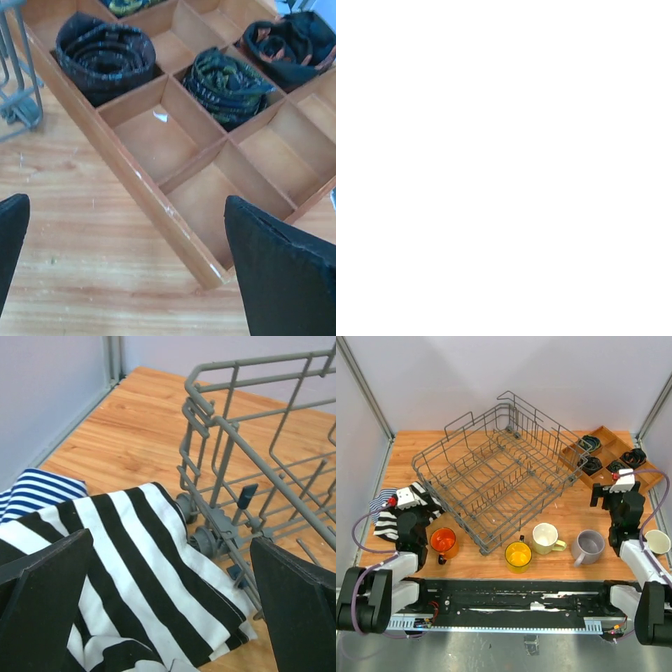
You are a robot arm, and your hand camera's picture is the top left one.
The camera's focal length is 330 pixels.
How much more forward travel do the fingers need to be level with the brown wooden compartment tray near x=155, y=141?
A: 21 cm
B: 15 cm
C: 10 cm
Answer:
B
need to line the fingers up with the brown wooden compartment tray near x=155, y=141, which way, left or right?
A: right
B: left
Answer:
A
